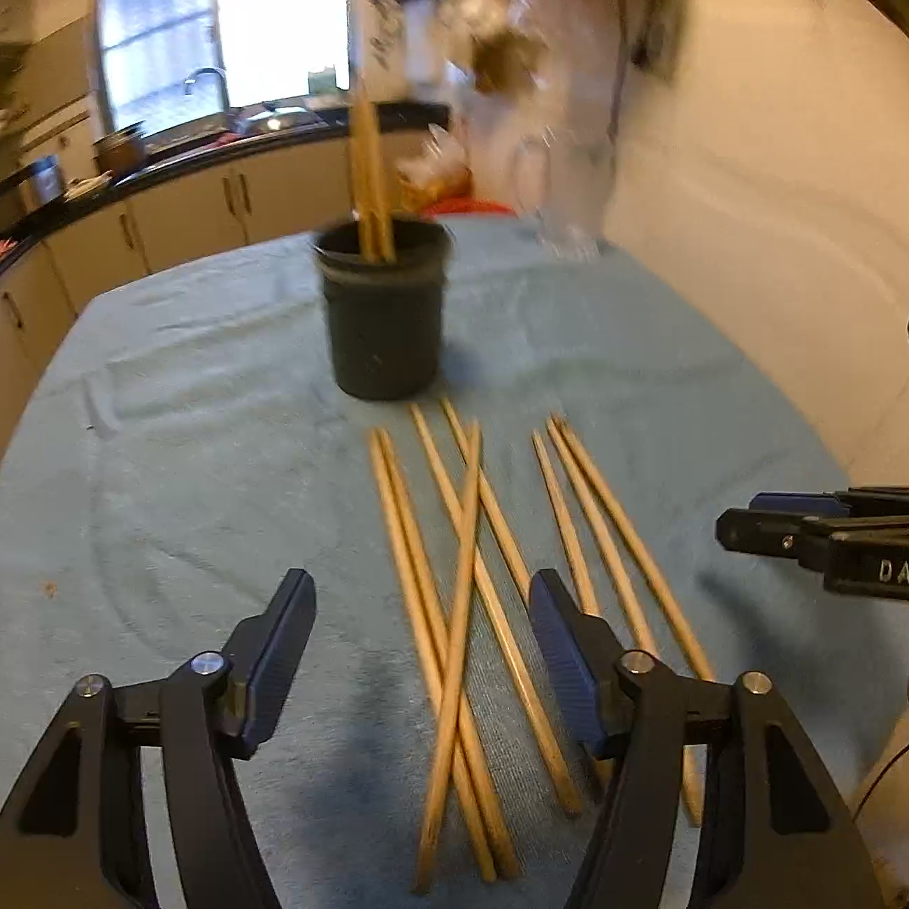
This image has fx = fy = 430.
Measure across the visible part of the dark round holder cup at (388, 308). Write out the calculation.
Physical size: about 6.9 cm
Endpoints: (325, 312), (442, 305)
Size in the image = sqrt((442 - 325)^2 + (312 - 305)^2) = 117 px
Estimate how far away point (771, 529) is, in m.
0.13
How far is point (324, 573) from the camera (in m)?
0.20
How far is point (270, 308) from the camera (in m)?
0.36
